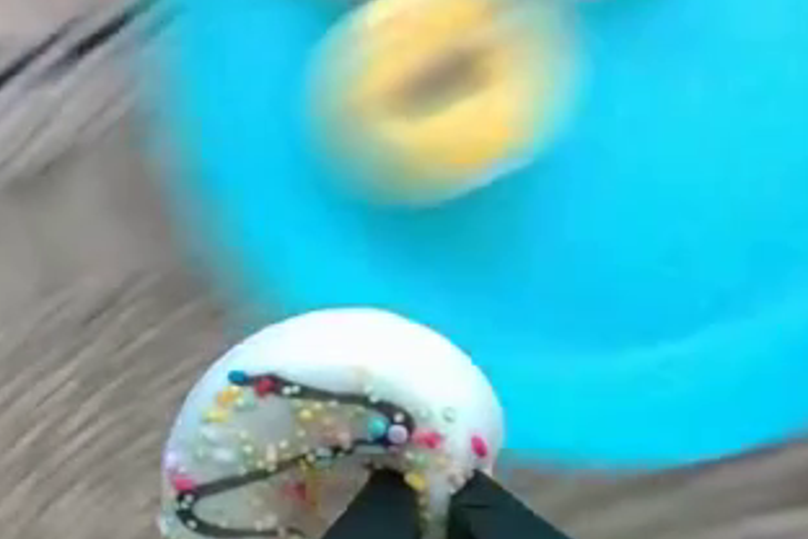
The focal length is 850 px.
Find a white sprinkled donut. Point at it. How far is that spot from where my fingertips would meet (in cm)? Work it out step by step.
Where the fingertips would meet: pixel (445, 513), depth ≈ 10.9 cm
White sprinkled donut: pixel (325, 472), depth ≈ 10.3 cm
Forward = object depth − fingertip depth = 10.3 − 10.9 = -0.6 cm
Right of the fingertips ≈ -1.5 cm
Down from the fingertips ≈ -0.6 cm
Straight-line distance = √(forward² + right² + down²) = √((-0.6)² + (-1.5)² + (-0.6)²) = 1.7 cm
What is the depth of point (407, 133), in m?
0.18
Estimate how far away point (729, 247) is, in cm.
20.0
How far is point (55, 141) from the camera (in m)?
0.21
